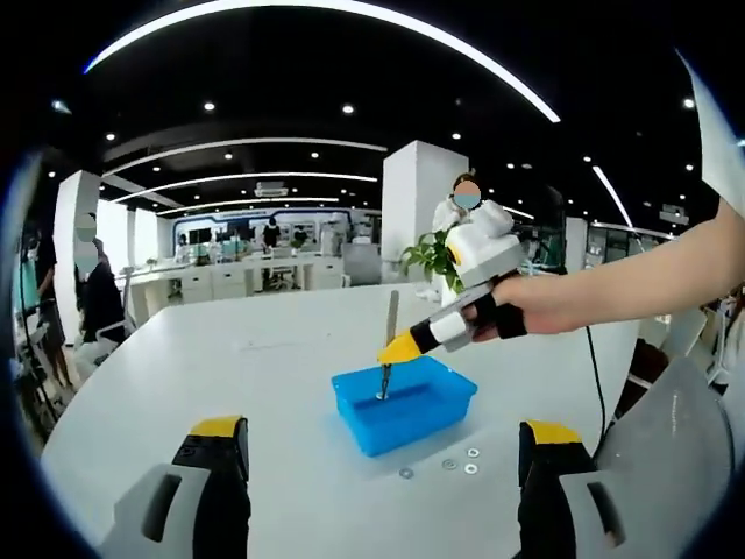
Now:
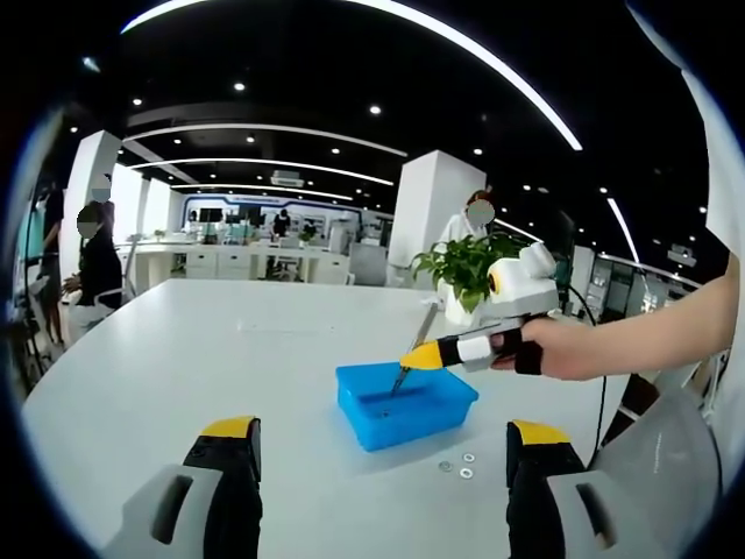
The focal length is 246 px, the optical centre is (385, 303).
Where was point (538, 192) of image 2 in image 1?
[522, 169]
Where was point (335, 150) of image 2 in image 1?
[315, 154]
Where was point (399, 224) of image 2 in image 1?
[388, 218]
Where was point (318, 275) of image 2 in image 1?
[314, 280]
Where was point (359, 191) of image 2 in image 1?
[344, 191]
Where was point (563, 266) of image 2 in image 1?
[556, 239]
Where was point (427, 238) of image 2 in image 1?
[418, 228]
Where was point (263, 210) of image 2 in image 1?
[252, 223]
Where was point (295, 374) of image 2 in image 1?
[294, 387]
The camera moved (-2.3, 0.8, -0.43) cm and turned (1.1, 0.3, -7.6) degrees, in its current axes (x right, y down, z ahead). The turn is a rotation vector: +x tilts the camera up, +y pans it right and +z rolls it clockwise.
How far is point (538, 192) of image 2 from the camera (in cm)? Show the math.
In image 1: (522, 169)
Lens distortion: too large to triangulate
Depth by eye ~ 330.7 cm
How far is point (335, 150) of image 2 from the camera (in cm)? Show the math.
In image 1: (315, 154)
Lens distortion: too large to triangulate
Depth by eye ~ 366.3 cm
